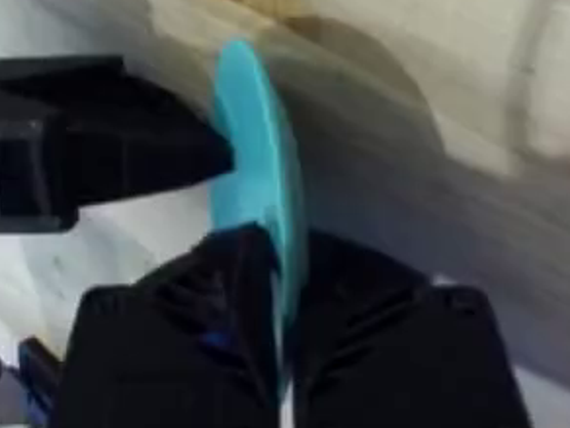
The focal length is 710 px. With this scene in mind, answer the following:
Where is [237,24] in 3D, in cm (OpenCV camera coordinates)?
(-1.6, -6.4, 23.8)

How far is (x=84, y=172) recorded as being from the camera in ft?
0.724

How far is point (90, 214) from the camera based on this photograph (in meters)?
0.358

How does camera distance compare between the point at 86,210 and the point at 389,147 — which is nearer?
the point at 389,147

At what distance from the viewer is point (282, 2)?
0.728 ft

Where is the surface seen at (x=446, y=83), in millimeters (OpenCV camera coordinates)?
(44, -36, 194)

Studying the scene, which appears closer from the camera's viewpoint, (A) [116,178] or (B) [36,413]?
(A) [116,178]

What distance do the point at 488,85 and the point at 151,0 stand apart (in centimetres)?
13.6

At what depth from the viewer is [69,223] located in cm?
21.9

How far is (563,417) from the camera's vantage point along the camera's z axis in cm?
21.3

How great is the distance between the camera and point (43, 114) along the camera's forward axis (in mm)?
210

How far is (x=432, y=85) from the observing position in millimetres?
198

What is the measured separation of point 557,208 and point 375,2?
0.245ft

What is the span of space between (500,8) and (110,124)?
0.402 feet

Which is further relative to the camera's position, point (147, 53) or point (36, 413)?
point (36, 413)

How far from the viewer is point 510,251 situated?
20.3cm

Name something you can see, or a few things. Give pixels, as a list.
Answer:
- plate (260,157)

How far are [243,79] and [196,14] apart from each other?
0.047 meters
